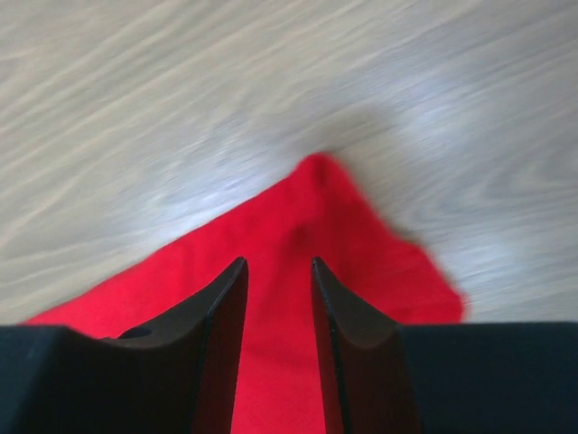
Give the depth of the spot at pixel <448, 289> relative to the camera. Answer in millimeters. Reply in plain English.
It's about 173 millimetres away.

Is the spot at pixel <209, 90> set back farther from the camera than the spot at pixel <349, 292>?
Yep.

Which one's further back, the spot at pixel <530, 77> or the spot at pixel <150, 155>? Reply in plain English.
The spot at pixel <150, 155>.

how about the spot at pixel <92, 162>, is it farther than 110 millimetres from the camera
Yep.

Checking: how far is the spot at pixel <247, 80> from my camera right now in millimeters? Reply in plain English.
Approximately 176 millimetres.

